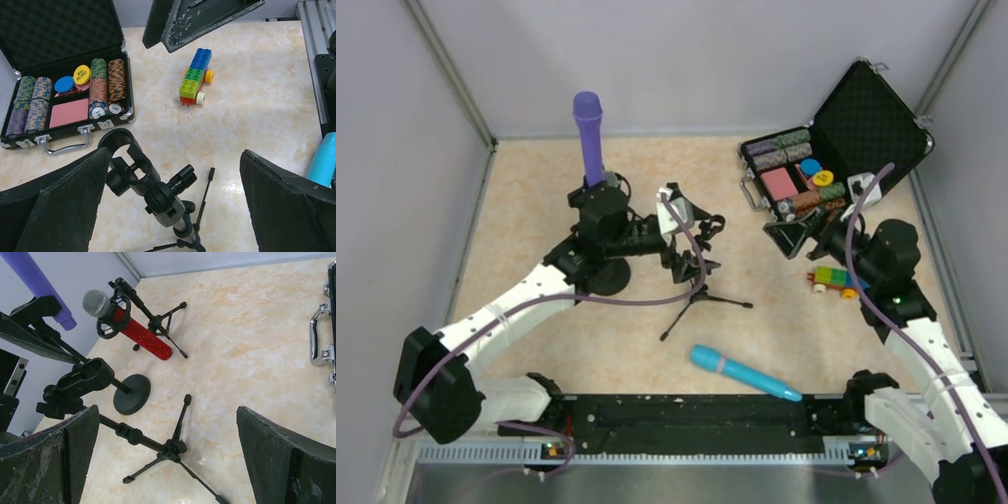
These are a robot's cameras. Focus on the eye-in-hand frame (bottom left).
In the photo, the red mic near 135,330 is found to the left of the gripper.
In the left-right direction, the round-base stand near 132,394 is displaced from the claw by 3.8 inches to the left.
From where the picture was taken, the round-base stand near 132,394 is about 21.7 inches away.
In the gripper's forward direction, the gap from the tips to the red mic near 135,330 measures 12.4 inches.
